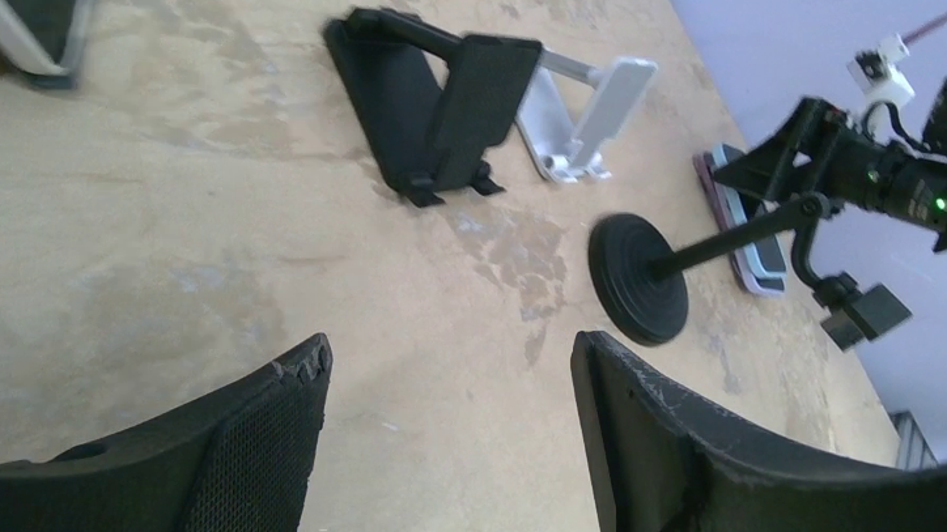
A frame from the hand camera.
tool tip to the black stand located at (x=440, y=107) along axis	17 cm.
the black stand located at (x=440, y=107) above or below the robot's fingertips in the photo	Above.
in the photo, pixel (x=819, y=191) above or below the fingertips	Above.
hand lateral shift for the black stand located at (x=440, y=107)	2 cm to the left.
